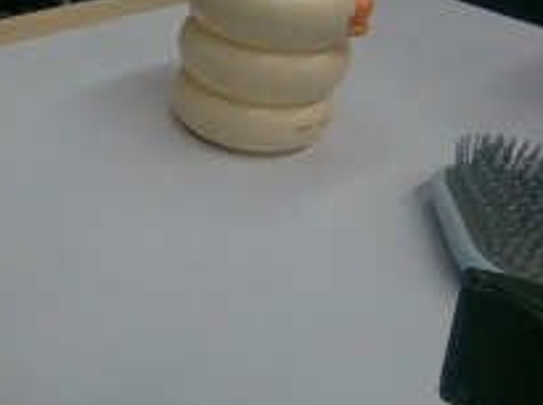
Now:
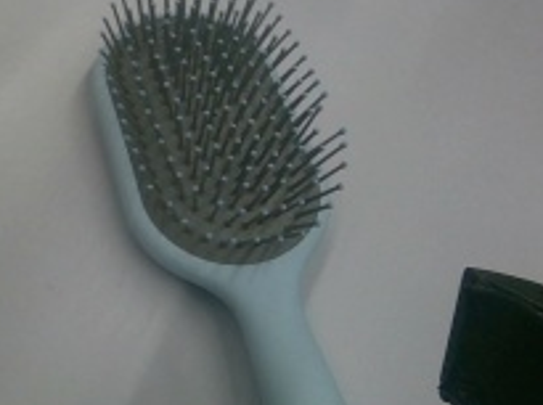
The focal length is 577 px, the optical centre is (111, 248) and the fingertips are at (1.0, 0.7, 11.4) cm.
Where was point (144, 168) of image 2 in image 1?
[475, 226]
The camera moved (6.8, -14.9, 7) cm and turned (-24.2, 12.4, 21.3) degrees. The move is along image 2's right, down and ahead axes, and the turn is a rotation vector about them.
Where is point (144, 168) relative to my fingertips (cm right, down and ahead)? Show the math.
Same point in image 1: (475, 226)
Lens distortion: small
Corrected for the turn = (475, 226) rotated by (24.2, -12.4, -21.3) degrees = (282, -138)
Disparity in y = -138 - 168 = -306 px
Pixels from centre = -138 - 248 = -386 px
Depth = (focal length · move down - pixels from centre · move ahead) / disparity = (577 · (-14.9) - (-386) · 7) / (-306) = (-8597.3 - (-2702)) / (-306) = -5895.3 / (-306) = 19.3 cm
Right of the camera = (x - centre x) · depth / focal length = (144 - 111) · 19.3 / 577 = 1.1 cm
Down from the camera = (y - centre y) · depth / focal length = (168 - 248) · 19.3 / 577 = -2.7 cm
From the fingertips = (right, down, depth) - fingertips = (1.1, -2.7, 19.3) - (1.0, 0.7, 11.4) = (0.1, -3.4, 7.9) cm
Would closing now pinch that exact spot? no
